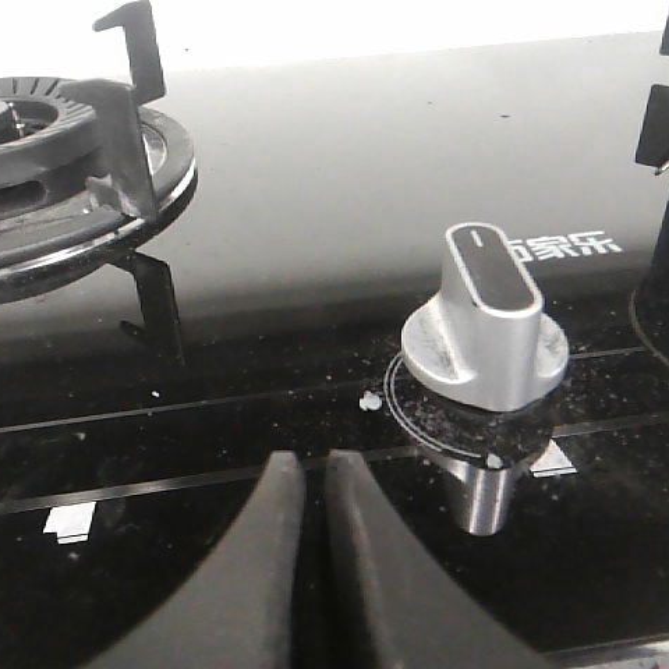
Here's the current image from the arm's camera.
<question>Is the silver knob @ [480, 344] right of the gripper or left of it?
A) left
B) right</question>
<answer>B</answer>
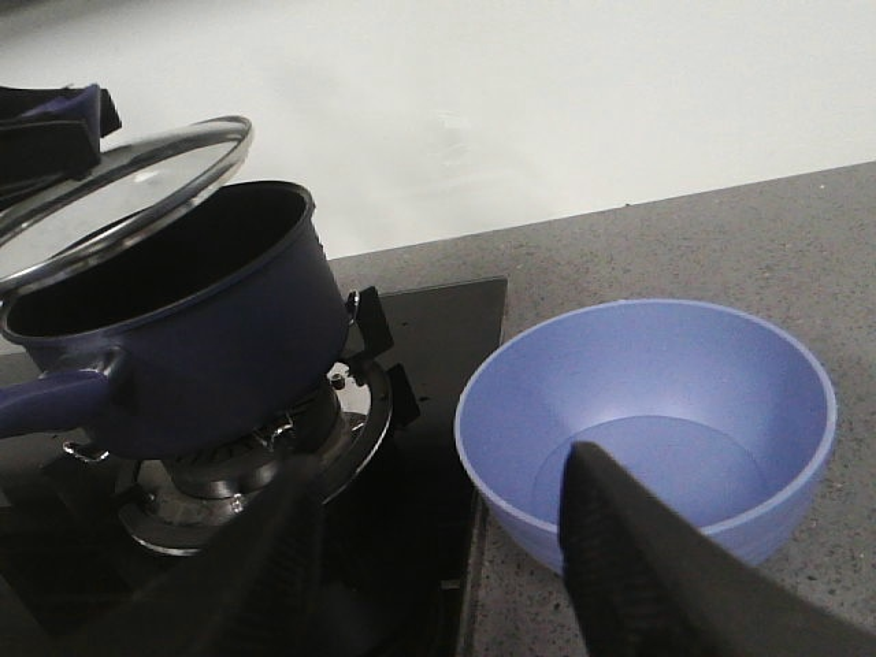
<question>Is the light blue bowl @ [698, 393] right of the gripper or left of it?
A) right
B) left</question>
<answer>A</answer>
